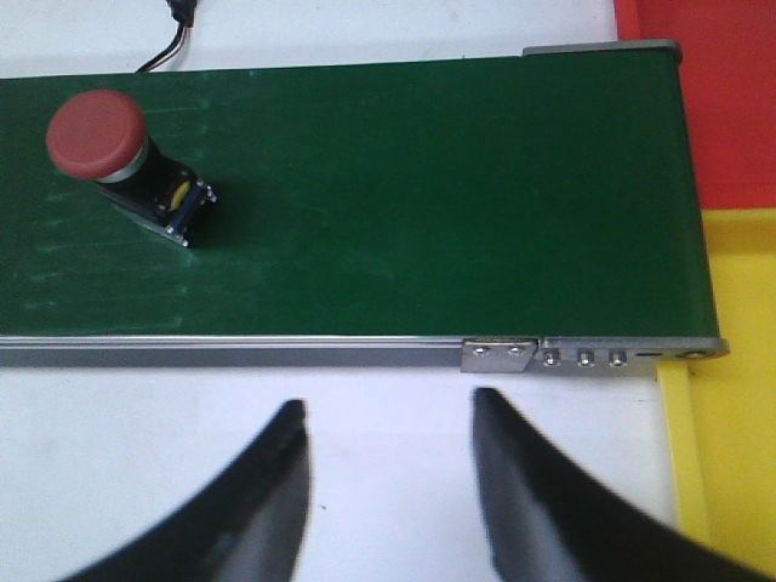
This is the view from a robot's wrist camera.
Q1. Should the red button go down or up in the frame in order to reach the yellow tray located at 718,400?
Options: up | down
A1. down

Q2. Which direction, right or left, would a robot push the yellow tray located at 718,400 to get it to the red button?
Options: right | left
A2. left

